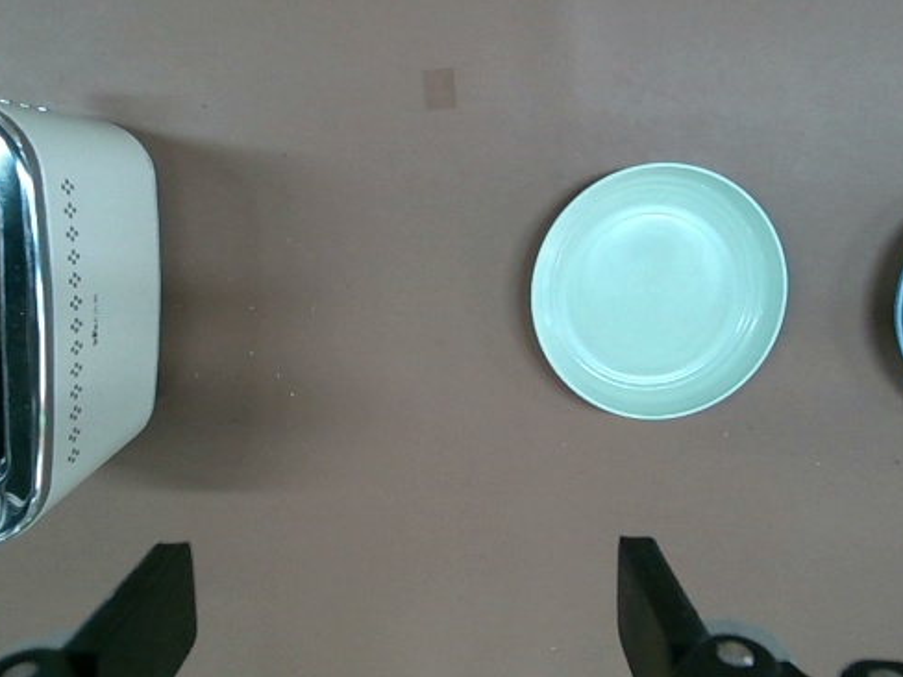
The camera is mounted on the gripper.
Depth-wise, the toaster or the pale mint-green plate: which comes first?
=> Pretty sure it's the toaster.
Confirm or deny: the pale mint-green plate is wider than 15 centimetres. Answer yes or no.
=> Yes.
